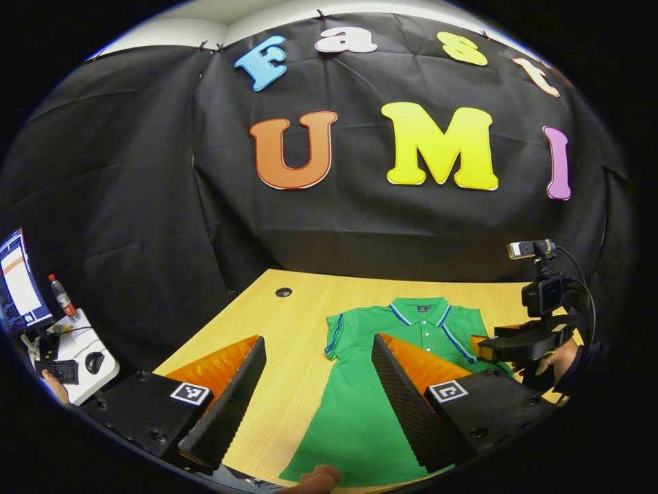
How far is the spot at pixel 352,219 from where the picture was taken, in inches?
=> ~25.7 in
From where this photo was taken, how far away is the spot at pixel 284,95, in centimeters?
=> ~57.0 cm
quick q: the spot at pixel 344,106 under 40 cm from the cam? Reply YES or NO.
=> NO
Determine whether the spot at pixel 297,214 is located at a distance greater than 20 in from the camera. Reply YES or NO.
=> YES
